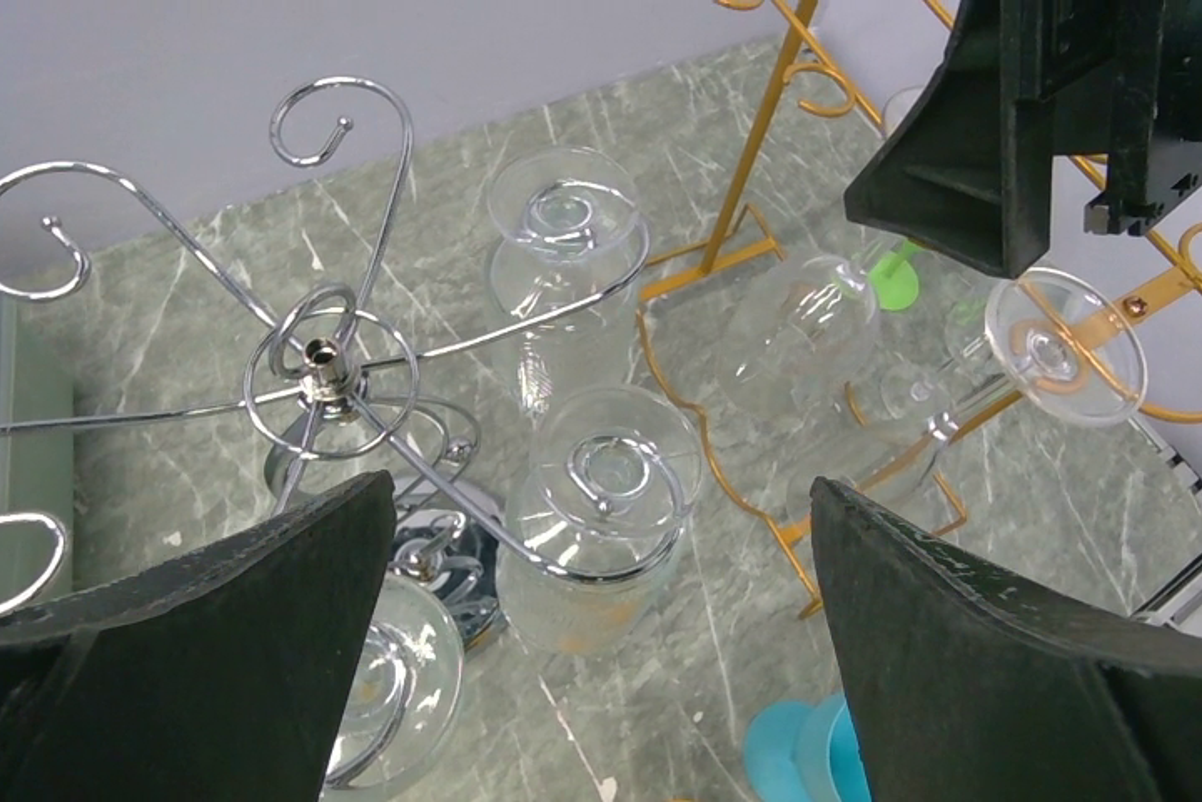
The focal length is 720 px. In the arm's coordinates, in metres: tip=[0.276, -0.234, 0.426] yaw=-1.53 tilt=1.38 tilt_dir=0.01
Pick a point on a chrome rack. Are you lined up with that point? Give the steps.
Chrome rack: pixel (316, 351)
Going straight down, the gripper lands at: (565, 579)
Offset right in the picture ≈ -0.084 m
Offset up in the picture ≈ 0.068 m
Picture right, in the arm's axes = (cos(yaw), sin(yaw)) = (cos(-1.53), sin(-1.53)) = (0.041, -0.999)
Picture up, in the arm's axes = (-sin(yaw), cos(yaw)) = (0.999, 0.041)
Move = offset right × picture right + offset up × picture up = -0.084 × (0.041, -0.999) + 0.068 × (0.999, 0.041) = (0.064, 0.087) m
Goal = tip + move = (0.276, -0.234) + (0.064, 0.087) = (0.340, -0.147) m
Length of the move = √(0.064² + 0.087²) = 0.108 m
Lined up (within 0.02 m)? 0.108 ≥ 0.02, so no
